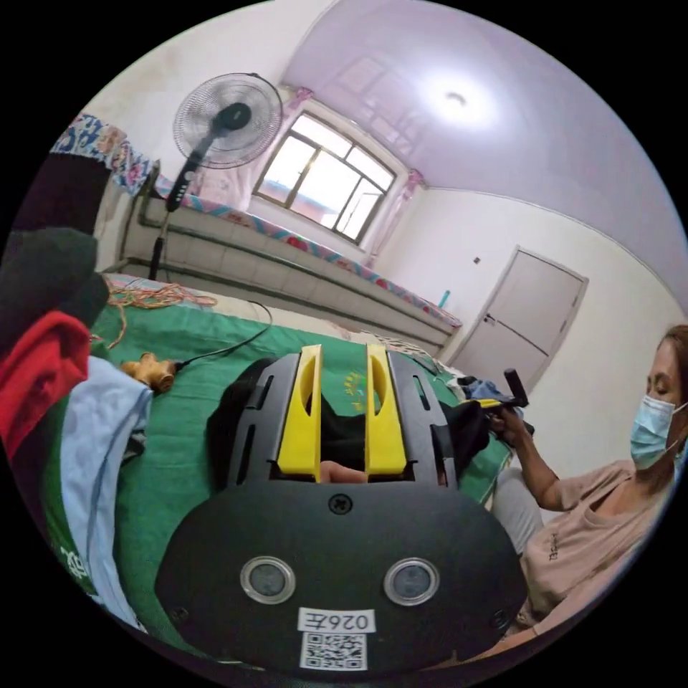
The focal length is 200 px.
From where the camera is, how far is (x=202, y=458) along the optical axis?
9.50 inches

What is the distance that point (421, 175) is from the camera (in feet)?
10.52

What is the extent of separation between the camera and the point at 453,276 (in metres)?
3.09

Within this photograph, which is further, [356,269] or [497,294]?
[497,294]

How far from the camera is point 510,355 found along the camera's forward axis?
230.6 centimetres

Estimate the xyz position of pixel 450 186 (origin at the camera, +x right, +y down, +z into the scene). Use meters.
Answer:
(2.190, -3.483, 3.071)

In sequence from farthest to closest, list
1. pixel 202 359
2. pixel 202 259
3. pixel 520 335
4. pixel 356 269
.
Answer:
pixel 520 335
pixel 356 269
pixel 202 259
pixel 202 359

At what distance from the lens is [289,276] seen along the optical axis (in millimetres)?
1394

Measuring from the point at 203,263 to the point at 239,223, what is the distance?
34.9cm

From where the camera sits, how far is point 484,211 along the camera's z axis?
8.570ft

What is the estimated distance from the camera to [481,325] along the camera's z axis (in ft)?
8.77

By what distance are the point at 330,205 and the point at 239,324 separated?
153.09 inches

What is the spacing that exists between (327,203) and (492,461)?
14.338 feet

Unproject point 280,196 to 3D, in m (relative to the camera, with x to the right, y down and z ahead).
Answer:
(-1.181, -2.759, 2.838)

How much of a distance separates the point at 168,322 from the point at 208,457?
41.0 cm

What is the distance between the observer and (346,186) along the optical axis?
3232 mm

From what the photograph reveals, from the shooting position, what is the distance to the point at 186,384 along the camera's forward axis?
33.6 cm

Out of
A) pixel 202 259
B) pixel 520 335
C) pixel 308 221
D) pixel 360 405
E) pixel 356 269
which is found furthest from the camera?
pixel 308 221

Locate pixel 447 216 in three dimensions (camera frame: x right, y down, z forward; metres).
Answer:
(2.009, -2.700, 3.195)

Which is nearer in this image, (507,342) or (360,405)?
(360,405)

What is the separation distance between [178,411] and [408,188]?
5073mm

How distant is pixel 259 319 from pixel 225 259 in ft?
2.51

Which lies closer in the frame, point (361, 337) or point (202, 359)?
point (202, 359)
